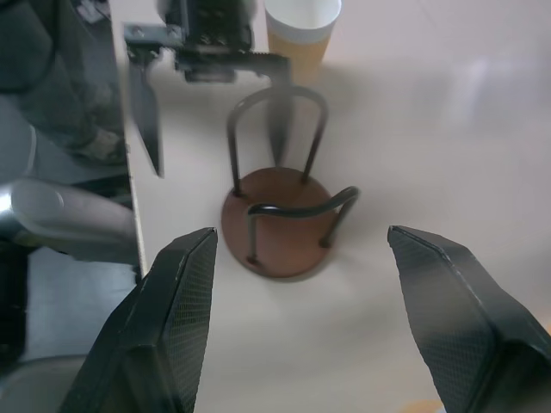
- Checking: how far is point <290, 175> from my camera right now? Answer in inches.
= 12.3
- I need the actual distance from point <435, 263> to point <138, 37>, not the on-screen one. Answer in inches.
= 8.4
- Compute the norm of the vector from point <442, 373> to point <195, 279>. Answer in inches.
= 2.3
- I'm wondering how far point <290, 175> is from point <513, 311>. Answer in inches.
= 10.1
